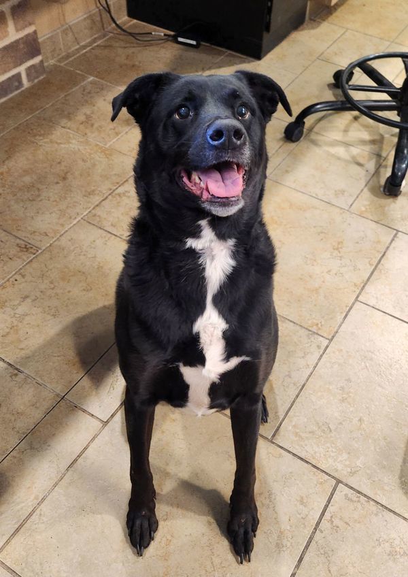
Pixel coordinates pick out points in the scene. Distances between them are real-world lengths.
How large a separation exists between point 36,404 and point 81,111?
158 centimetres

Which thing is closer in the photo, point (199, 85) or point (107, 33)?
point (199, 85)

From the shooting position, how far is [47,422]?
1562 mm

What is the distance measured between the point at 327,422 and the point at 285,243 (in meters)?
0.78

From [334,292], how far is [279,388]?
48 centimetres

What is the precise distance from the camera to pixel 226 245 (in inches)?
45.6

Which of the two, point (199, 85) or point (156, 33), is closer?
point (199, 85)

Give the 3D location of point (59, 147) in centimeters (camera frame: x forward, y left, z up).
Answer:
(241, 67, 65)

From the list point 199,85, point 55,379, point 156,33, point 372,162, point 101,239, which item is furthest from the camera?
point 156,33

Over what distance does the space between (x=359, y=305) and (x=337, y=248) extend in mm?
289

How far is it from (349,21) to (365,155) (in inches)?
54.5

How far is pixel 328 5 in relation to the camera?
3398 mm

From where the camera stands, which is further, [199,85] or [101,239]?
[101,239]

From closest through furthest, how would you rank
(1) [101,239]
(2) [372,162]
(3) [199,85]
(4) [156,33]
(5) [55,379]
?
(3) [199,85] < (5) [55,379] < (1) [101,239] < (2) [372,162] < (4) [156,33]

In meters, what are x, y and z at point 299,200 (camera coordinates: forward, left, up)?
(2.26, -0.42, 0.38)

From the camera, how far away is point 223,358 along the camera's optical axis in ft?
3.79

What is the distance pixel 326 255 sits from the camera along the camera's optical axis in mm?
2066

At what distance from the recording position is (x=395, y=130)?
2.63 meters

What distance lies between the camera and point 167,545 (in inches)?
53.1

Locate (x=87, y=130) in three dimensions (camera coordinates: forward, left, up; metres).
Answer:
(2.50, 0.56, 0.76)

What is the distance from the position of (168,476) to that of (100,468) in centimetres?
19

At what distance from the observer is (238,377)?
1189mm

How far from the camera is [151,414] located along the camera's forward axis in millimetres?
1271
